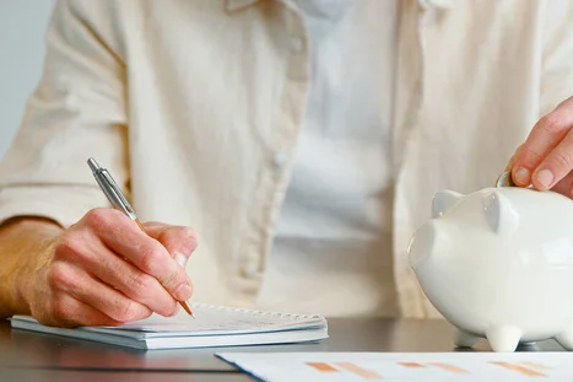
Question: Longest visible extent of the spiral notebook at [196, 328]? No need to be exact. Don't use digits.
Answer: twenty-one centimetres

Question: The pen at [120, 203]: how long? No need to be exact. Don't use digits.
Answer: fourteen centimetres

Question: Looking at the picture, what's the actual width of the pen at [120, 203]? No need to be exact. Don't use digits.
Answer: one centimetre

